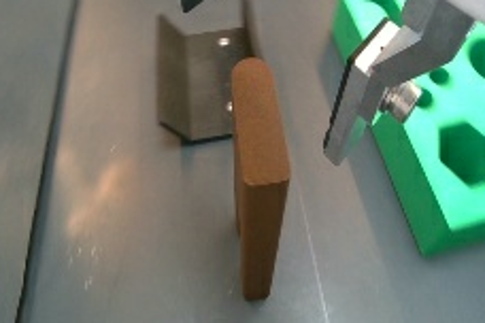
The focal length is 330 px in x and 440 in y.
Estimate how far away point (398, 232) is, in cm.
30.3
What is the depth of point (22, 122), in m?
0.329
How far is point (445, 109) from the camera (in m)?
0.303
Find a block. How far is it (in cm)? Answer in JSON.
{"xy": [262, 166], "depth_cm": 16.2}
